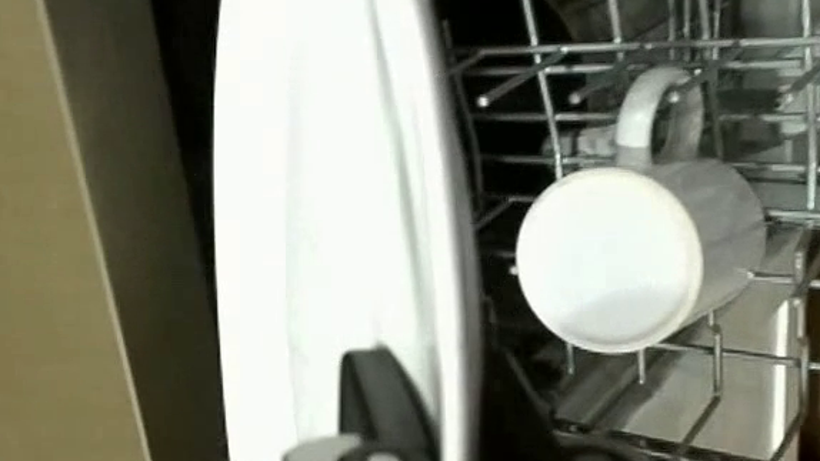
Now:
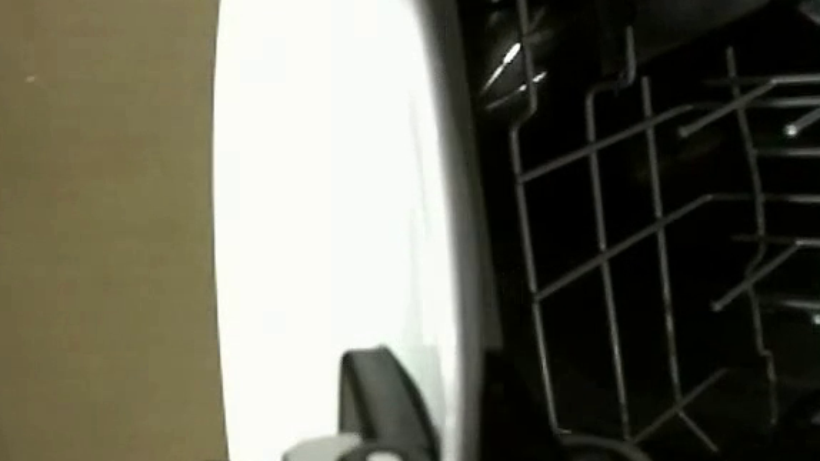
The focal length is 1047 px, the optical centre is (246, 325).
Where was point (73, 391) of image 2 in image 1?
out of view
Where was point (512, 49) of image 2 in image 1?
hidden
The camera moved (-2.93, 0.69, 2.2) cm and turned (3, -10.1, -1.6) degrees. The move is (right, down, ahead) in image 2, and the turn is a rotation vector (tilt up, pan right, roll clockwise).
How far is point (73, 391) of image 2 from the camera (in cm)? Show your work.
Match in image 1: out of view, so can't triangulate
Depth ≈ 50.0 cm
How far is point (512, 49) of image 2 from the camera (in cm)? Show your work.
Match in image 1: hidden, so can't triangulate
Depth ≈ 43.5 cm
